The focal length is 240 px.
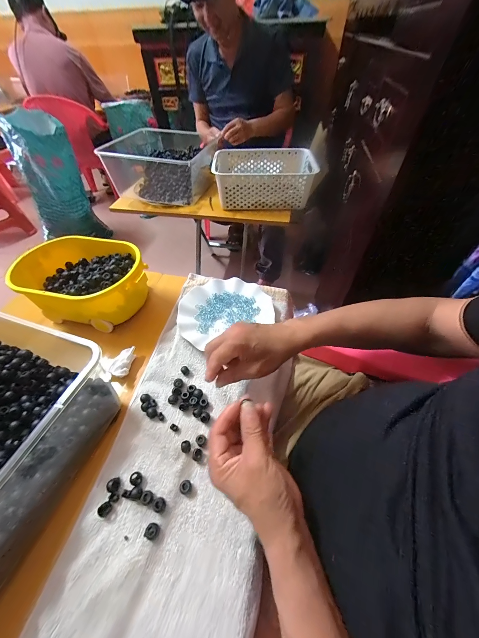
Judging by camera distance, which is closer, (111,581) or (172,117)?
(111,581)

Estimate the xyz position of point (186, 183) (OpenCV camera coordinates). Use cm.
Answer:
(-17.8, -45.2, 81.2)

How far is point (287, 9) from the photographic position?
1.110 meters

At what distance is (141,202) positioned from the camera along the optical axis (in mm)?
796

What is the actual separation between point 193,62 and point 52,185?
864 millimetres

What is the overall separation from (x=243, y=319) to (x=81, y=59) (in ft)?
6.051

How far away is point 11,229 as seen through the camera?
5.381 ft

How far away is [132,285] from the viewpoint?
17.00 inches

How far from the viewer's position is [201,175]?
0.846 meters

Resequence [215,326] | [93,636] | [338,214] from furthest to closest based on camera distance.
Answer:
[338,214]
[215,326]
[93,636]

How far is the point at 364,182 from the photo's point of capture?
0.678m

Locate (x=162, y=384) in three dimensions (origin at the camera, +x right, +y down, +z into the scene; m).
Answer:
(-0.127, 0.108, 0.401)

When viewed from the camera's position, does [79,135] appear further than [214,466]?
Yes

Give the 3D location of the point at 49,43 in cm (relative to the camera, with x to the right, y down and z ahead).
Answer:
(-93.4, -135.2, 119.2)

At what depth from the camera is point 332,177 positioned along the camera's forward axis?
0.686 meters

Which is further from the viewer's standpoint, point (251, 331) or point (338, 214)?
point (338, 214)

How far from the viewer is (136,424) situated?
0.363 metres

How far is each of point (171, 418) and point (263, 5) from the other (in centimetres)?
188.6

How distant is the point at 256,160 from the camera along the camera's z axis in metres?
0.812

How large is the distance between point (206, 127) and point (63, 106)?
3.069 feet

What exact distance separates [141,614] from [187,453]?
14.8cm

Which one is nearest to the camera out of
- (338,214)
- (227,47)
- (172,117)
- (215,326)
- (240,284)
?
(215,326)

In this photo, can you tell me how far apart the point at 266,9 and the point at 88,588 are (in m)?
2.083
